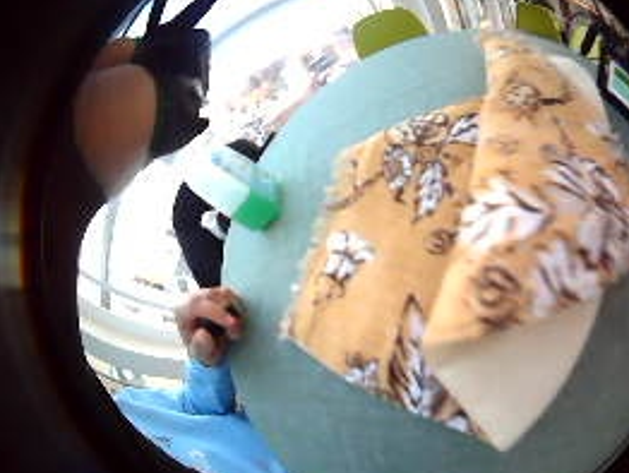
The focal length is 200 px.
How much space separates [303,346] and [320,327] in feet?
0.080

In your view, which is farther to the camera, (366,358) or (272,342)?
(272,342)

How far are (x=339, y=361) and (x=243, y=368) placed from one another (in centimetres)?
13.6

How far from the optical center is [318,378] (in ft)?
0.382

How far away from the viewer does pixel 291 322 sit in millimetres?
153

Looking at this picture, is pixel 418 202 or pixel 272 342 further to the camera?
pixel 272 342

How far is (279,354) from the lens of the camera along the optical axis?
0.496 feet

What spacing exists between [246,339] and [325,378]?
117 millimetres

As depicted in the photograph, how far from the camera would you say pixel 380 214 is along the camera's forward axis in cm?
13.2

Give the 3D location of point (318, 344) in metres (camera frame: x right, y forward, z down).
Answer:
(0.000, 0.124, 0.075)

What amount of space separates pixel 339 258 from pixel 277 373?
4.56 inches

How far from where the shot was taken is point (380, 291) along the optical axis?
0.108 m

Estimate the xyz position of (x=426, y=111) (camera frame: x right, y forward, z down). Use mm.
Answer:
(113, 156, -134)

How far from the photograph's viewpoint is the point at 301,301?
154 mm

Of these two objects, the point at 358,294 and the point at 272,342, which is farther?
the point at 272,342

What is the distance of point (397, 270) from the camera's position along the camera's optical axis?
0.107 meters

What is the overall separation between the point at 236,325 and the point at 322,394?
11.1 centimetres

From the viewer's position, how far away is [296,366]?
5.28 inches

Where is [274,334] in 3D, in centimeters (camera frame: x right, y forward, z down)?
(-3.9, 16.6, 8.9)

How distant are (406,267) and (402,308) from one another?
24 millimetres

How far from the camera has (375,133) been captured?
19.5 cm
